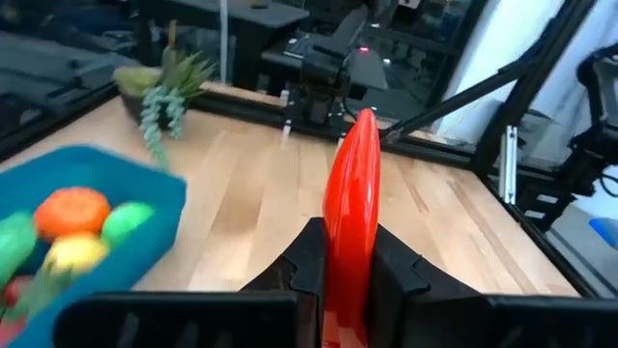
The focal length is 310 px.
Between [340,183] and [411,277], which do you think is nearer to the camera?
[411,277]

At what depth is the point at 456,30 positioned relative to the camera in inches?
128.85

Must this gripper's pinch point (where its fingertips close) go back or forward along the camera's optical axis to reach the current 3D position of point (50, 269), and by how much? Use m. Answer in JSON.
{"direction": "forward", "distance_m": 0.102}

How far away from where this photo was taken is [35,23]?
2.741 metres

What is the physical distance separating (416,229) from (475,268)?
0.085 m

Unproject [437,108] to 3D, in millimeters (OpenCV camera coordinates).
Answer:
(239, -130, 592)

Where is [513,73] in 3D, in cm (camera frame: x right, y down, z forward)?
(36.2, -18.6, 55.7)

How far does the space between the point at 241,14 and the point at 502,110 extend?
681mm

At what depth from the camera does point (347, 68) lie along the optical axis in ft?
1.814

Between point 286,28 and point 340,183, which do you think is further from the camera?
point 286,28

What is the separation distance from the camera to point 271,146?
537 millimetres

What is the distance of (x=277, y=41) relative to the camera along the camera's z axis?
89.3 cm

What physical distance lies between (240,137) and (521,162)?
0.634 m

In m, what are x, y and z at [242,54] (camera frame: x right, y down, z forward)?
(-0.192, -0.340, 0.863)

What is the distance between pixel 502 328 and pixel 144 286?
29.0cm

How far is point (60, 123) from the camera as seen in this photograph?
16.70 inches

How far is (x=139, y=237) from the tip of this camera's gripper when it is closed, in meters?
0.187

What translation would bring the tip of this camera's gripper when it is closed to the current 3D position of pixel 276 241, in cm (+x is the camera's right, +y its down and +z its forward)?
(-5.0, 5.2, 23.9)

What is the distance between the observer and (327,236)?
88mm

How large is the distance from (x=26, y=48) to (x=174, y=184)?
11.707 ft

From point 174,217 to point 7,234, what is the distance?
4.29 inches

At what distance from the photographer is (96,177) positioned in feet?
0.986

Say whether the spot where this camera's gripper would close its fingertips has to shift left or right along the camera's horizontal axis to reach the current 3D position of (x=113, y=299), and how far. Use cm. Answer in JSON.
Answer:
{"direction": "left", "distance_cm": 3.2}

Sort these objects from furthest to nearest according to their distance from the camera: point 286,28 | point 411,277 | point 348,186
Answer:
point 286,28
point 348,186
point 411,277

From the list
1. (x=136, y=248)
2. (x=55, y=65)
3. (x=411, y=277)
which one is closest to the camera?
(x=411, y=277)

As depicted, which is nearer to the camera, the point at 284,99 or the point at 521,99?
the point at 521,99

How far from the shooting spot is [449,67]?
3.411 m
